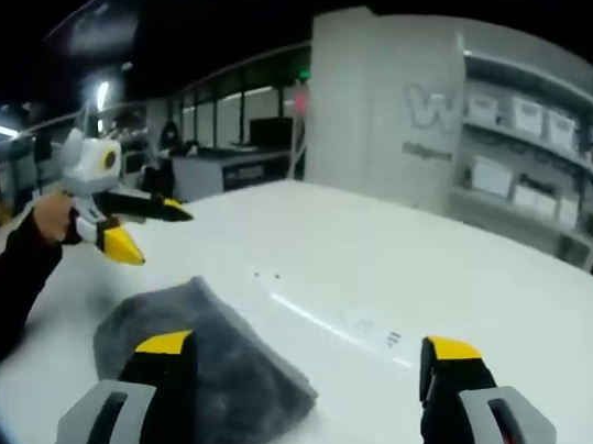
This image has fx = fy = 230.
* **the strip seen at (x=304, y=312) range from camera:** 11.4 inches.
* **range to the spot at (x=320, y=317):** 11.1 inches.
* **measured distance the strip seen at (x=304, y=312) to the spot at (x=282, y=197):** 21.5 inches.
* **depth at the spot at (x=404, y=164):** 86.3 inches.
